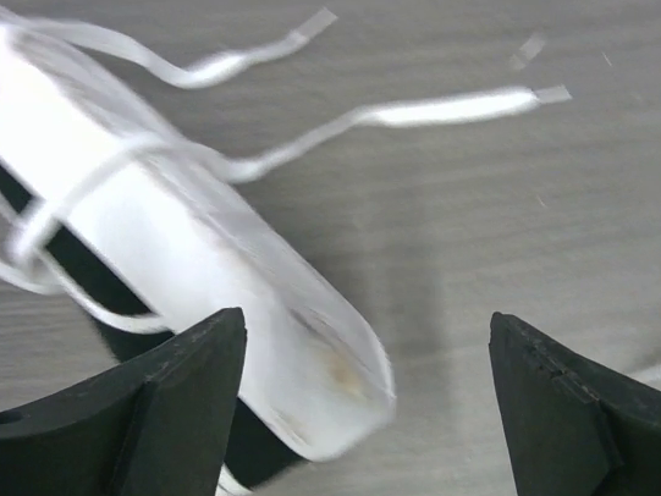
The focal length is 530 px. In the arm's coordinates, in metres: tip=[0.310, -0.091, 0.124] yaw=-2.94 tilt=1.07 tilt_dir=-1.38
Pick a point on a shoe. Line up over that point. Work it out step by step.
Shoe: pixel (139, 237)
Spot straight below the gripper: (363, 336)
Error right in the image ≈ -0.076 m
Error up in the image ≈ 0.032 m
Image right, in the arm's axes = (cos(yaw), sin(yaw)) = (cos(-2.94), sin(-2.94)) = (-0.980, -0.200)
Image up, in the arm's axes = (-sin(yaw), cos(yaw)) = (0.200, -0.980)
Move = error right × image right + error up × image up = -0.076 × (-0.980, -0.200) + 0.032 × (0.200, -0.980) = (0.081, -0.016) m
Goal = tip + move = (0.310, -0.091) + (0.081, -0.016) = (0.391, -0.107) m
Distance to move = √(0.081² + (-0.016)²) = 0.083 m
Lined up before moving (within 0.02 m)? 0.083 ≥ 0.02, so no
